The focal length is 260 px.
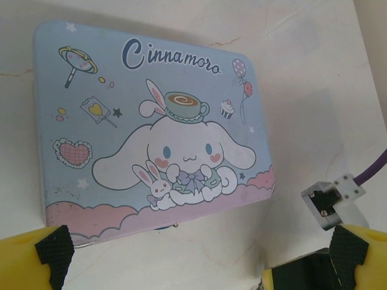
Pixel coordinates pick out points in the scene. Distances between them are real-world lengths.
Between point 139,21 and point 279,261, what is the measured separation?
315 millimetres

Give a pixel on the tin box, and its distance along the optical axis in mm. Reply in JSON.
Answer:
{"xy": [154, 122], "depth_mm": 173}

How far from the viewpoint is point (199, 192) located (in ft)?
0.60

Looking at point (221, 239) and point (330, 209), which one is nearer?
point (330, 209)

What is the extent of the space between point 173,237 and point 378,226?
1.366 ft

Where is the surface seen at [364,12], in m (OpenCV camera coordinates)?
(0.415, -0.322, 0.622)

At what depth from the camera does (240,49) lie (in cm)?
34.9

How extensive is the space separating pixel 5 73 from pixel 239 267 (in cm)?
28.0

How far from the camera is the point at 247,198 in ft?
0.68

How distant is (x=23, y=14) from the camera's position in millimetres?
210

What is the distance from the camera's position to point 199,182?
7.24 inches

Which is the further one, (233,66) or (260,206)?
(260,206)

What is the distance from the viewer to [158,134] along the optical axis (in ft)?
0.57

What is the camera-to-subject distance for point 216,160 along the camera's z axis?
0.642ft

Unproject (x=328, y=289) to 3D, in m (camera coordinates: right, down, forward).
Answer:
(0.109, 0.117, 0.210)

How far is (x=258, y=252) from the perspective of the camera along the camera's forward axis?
0.984ft

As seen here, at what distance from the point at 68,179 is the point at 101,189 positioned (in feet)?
0.06

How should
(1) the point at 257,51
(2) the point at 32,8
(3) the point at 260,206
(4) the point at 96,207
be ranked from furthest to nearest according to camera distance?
(1) the point at 257,51 → (3) the point at 260,206 → (2) the point at 32,8 → (4) the point at 96,207
